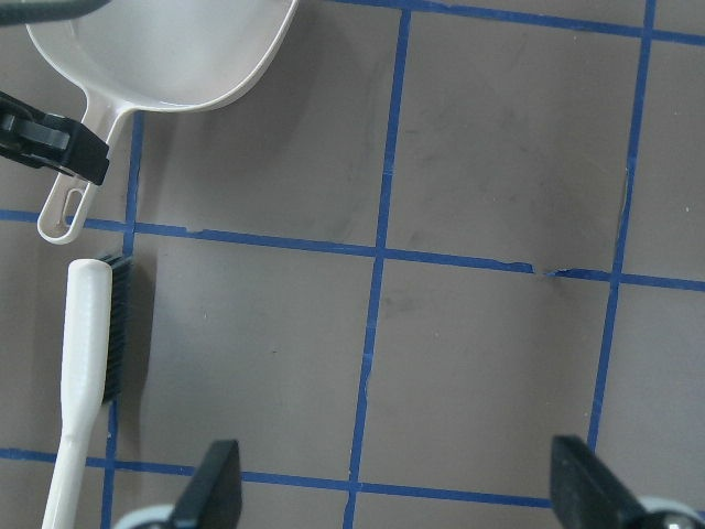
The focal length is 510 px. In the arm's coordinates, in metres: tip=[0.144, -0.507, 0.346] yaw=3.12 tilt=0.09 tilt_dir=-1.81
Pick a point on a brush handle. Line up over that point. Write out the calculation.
Brush handle: pixel (89, 287)
Going straight down, the gripper lands at: (362, 320)
Error right in the picture ≈ -0.237 m
Error up in the picture ≈ 0.042 m
Picture right, in the arm's axes = (cos(yaw), sin(yaw)) = (cos(3.12), sin(3.12)) = (-1.000, 0.022)
Picture up, in the arm's axes = (-sin(yaw), cos(yaw)) = (-0.022, -1.000)
Move = error right · picture right + error up · picture up = -0.237 · (-1.000, 0.022) + 0.042 · (-0.022, -1.000) = (0.236, -0.047) m
Goal = tip + move = (0.144, -0.507) + (0.236, -0.047) = (0.380, -0.554) m
Length of the move = √(0.236² + (-0.047)²) = 0.241 m
Lined up already (within 0.02 m)? 0.241 ≥ 0.02, so no
